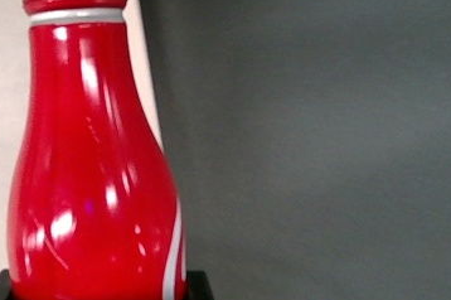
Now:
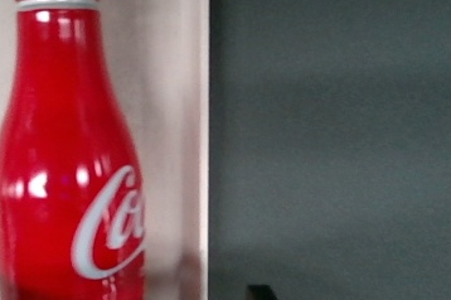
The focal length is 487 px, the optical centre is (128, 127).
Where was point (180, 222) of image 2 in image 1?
hidden
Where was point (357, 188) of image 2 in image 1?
[295, 141]
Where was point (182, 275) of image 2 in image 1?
hidden
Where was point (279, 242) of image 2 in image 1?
[235, 197]
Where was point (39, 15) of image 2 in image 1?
moved
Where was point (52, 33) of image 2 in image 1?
moved
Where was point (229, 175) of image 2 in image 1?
[184, 145]
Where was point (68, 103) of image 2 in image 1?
moved
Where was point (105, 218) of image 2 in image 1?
moved
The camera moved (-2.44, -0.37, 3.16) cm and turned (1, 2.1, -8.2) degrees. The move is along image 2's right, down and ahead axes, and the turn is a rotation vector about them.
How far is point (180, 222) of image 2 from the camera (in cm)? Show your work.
In image 1: hidden, so can't triangulate
Estimated depth ≈ 19.2 cm
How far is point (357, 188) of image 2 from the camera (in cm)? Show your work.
In image 1: (295, 141)
Lens distortion: small
Without the rotation = (295, 141) rotated by (-1, -2.1, 8.2) degrees = (271, 171)
Shift in x = 271 - 357 = -86 px
Pixels from centre = 271 - 128 = 143 px
Depth = (focal length · move right - pixels from centre · move ahead) / shift = (487 · (-2.44) - 143 · 3.16) / (-86) = (-1188.28 - 451.88) / (-86) = -1640.16 / (-86) = 19.1 cm
